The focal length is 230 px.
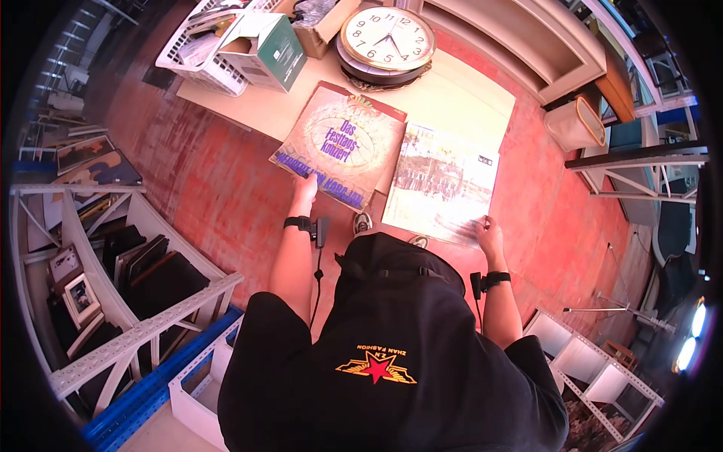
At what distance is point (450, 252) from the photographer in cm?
145.2

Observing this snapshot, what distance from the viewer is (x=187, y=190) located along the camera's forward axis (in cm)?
151.0

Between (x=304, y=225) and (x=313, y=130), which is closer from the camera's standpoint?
(x=304, y=225)

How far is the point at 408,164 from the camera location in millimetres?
637

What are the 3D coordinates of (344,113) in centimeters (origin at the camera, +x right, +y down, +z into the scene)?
(-5.1, -32.5, 66.5)

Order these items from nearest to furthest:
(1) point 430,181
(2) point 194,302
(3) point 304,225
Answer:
1. (3) point 304,225
2. (1) point 430,181
3. (2) point 194,302

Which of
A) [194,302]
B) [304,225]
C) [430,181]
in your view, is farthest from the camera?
[194,302]

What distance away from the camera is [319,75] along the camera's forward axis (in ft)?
2.156

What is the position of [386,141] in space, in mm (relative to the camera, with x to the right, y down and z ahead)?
(76, -233, 665)

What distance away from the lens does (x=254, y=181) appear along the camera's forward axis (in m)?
1.492

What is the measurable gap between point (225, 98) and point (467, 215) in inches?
36.53

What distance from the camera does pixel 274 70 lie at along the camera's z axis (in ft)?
1.715

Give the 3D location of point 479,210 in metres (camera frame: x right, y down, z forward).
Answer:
(0.354, -0.026, 0.633)

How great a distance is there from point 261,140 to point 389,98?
1.146 metres

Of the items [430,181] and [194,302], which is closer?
[430,181]

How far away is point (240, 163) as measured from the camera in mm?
1479

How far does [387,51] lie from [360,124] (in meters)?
0.248

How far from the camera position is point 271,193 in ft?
4.898

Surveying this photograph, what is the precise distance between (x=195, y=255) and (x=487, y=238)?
1.796 m

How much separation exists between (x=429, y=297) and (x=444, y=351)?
116 mm

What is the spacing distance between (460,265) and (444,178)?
104.4cm

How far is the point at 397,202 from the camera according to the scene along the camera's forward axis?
64.5cm
